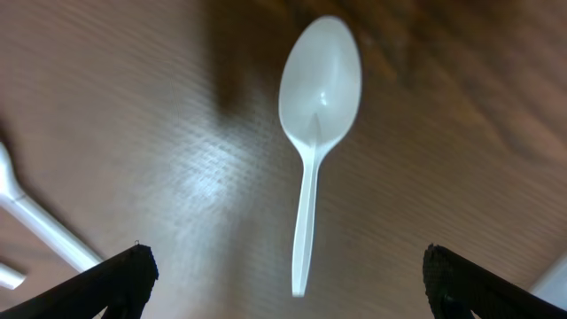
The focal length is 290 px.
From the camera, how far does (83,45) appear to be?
5.22 inches

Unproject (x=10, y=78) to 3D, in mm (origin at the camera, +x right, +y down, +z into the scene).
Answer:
(-132, -39, 137)

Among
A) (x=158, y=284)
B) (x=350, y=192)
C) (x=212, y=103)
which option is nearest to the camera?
(x=212, y=103)

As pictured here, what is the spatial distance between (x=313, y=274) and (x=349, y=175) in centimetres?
7.5

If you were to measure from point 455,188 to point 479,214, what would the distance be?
28 mm

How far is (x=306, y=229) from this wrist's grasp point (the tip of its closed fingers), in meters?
0.081

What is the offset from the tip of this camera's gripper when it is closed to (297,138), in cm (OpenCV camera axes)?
(0.7, -4.4, 4.9)

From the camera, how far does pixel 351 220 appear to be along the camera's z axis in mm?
175

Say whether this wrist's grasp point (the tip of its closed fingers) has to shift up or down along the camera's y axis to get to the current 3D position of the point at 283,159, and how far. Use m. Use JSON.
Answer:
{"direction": "up", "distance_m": 0.034}

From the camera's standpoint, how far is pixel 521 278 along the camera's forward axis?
0.199m

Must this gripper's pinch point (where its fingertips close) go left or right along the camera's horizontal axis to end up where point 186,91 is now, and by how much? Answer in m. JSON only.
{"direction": "left", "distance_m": 0.048}

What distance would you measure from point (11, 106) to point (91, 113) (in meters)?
0.039

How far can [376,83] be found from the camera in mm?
144

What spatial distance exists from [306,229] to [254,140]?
2.49 inches

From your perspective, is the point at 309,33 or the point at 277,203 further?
the point at 277,203

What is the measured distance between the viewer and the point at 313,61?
0.129 metres

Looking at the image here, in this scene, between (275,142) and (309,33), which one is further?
(275,142)

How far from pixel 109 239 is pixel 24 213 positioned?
0.047m

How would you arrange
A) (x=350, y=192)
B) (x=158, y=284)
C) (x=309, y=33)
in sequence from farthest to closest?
(x=158, y=284), (x=350, y=192), (x=309, y=33)

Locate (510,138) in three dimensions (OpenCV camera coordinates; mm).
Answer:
(126, -12, 159)

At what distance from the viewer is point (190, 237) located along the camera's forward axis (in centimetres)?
17.5

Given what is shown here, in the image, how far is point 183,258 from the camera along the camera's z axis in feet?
0.594

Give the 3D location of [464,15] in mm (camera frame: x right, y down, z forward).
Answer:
(84, -68, 134)

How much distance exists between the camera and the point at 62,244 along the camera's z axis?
0.172m

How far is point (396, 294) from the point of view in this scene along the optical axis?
201 millimetres

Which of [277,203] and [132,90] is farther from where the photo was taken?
[277,203]

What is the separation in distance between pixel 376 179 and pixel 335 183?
24 millimetres
